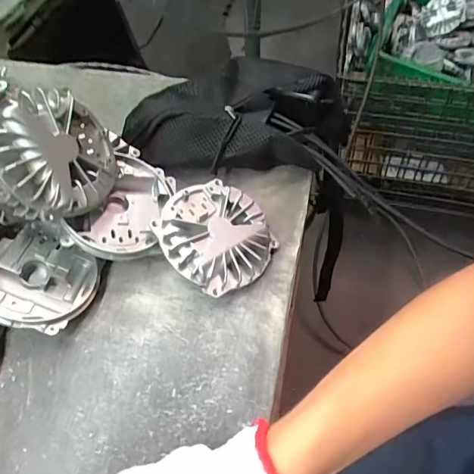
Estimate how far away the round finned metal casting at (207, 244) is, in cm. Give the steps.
Edge pixels: (190, 186), (241, 288)
True size ~ 10.9 cm
Apparent size = sqrt((241 - 190)**2 + (288 - 186)**2) = 114 px
Focal length ~ 450 px
Depth = focal length * true size / apparent size = 450 * 10.9 / 114 = 43.0 cm
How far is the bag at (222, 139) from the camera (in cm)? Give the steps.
Edge pixels: (126, 117), (348, 121)
True size ~ 25.6 cm
Apparent size = sqrt((348 - 126)**2 + (121 - 117)**2) = 222 px
Depth = focal length * true size / apparent size = 450 * 25.6 / 222 = 51.9 cm
